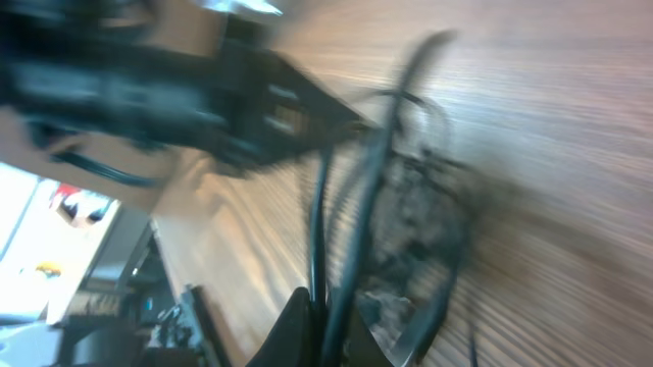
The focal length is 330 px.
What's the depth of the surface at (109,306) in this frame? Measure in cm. about 209 centimetres
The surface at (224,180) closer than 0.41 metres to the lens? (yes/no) no
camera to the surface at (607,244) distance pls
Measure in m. about 0.18 metres
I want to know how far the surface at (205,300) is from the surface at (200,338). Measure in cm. about 8 centimetres
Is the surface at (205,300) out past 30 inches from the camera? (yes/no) no
